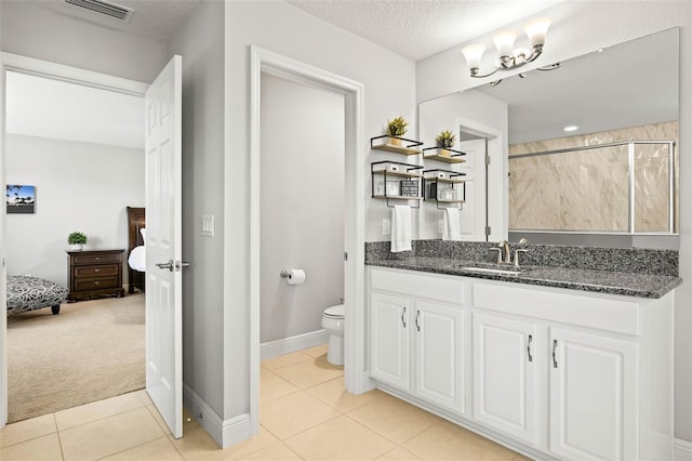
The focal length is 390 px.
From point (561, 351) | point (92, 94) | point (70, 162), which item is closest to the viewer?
point (561, 351)

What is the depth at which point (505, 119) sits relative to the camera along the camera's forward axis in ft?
8.53

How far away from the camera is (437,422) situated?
230 cm

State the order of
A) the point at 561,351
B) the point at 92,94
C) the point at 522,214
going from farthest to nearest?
the point at 92,94 > the point at 522,214 > the point at 561,351

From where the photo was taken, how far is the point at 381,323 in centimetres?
265

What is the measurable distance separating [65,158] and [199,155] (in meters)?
5.50

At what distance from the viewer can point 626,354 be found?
5.09 ft

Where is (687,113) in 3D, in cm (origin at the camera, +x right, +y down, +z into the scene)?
(165, -57, 188)

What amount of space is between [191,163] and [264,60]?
790mm

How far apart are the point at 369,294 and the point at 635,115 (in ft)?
6.11

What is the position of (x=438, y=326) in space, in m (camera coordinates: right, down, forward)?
(0.55, 0.56, 2.29)

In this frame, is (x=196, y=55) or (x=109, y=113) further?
(x=109, y=113)

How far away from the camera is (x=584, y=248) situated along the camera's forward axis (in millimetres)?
2229

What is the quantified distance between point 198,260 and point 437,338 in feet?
4.96

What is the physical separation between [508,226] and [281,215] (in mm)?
1913

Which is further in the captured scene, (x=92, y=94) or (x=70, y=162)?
(x=70, y=162)

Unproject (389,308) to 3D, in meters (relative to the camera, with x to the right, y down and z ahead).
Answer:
(0.29, 0.52, 2.59)

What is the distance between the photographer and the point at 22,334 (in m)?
4.16

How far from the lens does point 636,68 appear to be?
205 cm

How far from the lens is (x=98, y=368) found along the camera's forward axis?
3197 mm

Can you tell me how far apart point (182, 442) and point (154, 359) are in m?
0.67

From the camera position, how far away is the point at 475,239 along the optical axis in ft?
9.12

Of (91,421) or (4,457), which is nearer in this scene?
(4,457)
